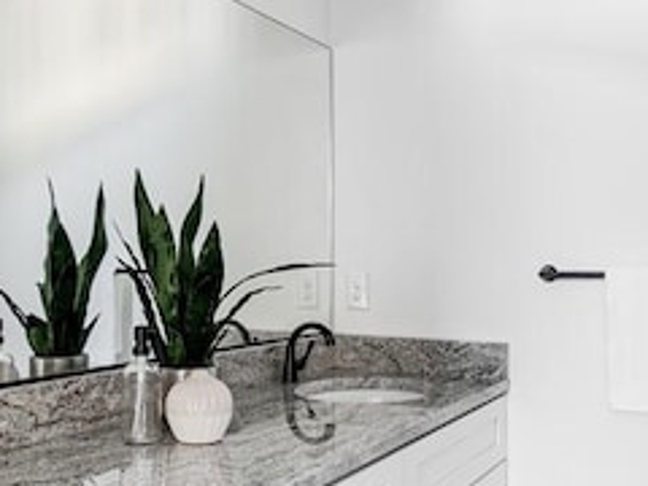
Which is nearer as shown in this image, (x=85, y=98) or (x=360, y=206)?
(x=85, y=98)

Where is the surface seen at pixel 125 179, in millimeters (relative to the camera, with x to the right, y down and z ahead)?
(-442, -140, 1751)

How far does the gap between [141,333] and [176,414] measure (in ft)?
0.60

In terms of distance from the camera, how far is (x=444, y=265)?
2.32 metres

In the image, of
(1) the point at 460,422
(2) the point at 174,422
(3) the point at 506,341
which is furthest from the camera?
(3) the point at 506,341

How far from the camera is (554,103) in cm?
217

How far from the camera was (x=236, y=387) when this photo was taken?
83.0 inches

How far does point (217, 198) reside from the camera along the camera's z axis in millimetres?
2081

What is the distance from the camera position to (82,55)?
5.46ft

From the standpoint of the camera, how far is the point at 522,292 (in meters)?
2.21

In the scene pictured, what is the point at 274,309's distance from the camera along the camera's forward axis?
2302mm

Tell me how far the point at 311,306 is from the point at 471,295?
1.59 ft

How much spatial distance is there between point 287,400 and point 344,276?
601 millimetres

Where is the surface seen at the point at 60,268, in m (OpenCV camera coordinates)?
(-0.52, 0.05, 1.56)

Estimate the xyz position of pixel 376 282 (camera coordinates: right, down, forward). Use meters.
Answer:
(0.16, 0.12, 2.43)

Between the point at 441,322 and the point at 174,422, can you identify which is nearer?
the point at 174,422

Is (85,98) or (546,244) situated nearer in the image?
(85,98)

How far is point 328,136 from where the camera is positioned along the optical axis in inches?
97.8

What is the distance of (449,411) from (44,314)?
0.90 meters

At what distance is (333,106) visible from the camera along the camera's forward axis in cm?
251

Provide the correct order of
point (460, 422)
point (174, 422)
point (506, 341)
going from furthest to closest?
1. point (506, 341)
2. point (460, 422)
3. point (174, 422)

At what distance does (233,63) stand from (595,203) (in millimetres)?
1031

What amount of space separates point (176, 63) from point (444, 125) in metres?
0.81
